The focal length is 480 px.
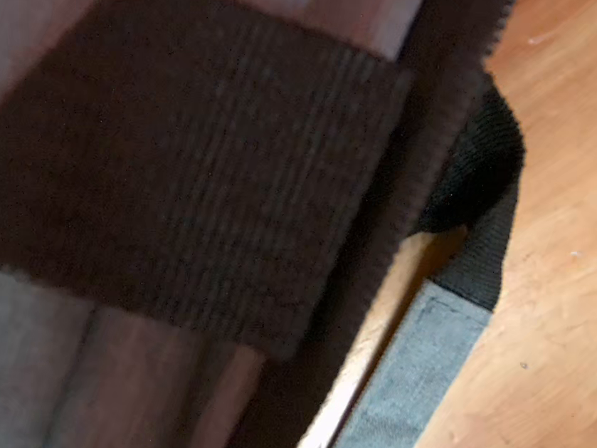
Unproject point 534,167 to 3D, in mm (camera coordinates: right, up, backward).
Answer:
(62, 14, -127)

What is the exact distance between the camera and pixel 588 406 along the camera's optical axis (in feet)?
0.46

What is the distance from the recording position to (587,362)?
0.14 m

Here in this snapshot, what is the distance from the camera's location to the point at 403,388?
0.436 feet

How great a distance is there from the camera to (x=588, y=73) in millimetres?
123

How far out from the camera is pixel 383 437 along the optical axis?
5.34 inches

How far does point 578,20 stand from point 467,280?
67 mm

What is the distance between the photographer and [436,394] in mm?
135

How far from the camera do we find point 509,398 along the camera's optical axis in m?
0.14

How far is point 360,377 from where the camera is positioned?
134 mm

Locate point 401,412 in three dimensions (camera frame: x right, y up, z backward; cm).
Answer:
(2.9, -4.9, -13.5)

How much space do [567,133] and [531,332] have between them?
0.170 ft

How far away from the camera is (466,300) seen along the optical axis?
12.9cm

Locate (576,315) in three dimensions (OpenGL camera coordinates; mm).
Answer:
(78, -24, -135)
